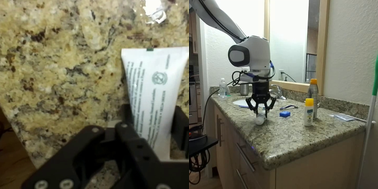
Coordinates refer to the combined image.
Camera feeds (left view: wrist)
- distance between the speckled granite counter @ [73, 86] and the spot at [54, 108]: 1.0 inches
- the speckled granite counter @ [73, 86] depth value: 6.7 inches
- camera depth of the spot at [81, 113]: 6.9 inches
- viewer distance to the spot at [10, 71]: 6.8 inches
- depth at the spot at [54, 108]: 6.9 inches
- the spot at [18, 116] depth from viewpoint: 7.1 inches
